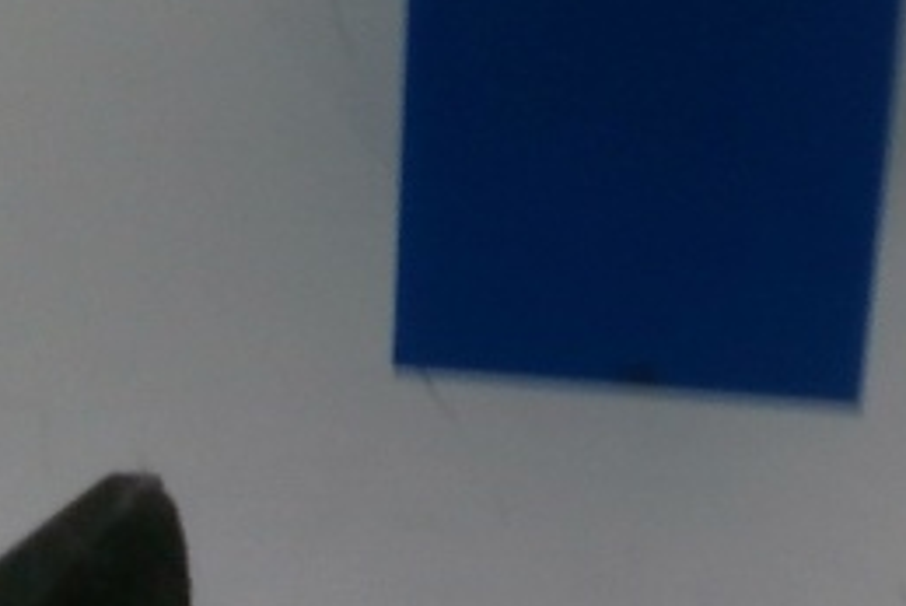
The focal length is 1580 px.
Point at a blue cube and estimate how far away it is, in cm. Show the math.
Location: (648, 33)
Opposite edges: (408, 118), (883, 158)
Span in the image = √((883 − 408)² + (158 − 118)²) = 477 px
Physical span ≈ 4.8 cm
Depth = focal length × physical span ÷ span in the image = 1580 × 4.8 ÷ 477 = 15.9 cm
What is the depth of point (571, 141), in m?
0.159
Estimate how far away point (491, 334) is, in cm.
16.4
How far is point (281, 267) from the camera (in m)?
0.214
